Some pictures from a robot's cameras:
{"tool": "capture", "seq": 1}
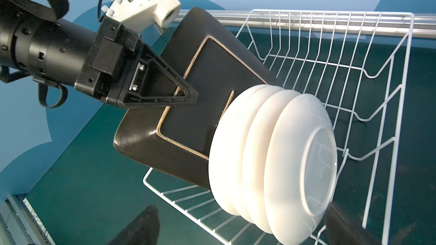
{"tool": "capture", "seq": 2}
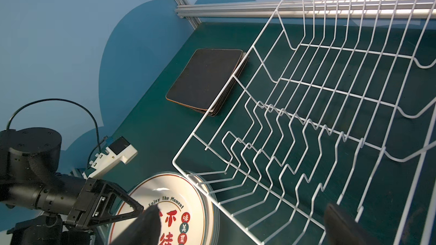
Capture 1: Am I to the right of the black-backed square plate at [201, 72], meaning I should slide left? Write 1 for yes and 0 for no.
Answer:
1
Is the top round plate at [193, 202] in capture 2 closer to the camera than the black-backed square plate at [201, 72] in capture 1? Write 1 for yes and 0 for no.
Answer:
0
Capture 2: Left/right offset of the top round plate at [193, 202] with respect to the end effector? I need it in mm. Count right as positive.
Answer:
-90
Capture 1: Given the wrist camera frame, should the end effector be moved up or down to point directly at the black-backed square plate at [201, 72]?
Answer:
up
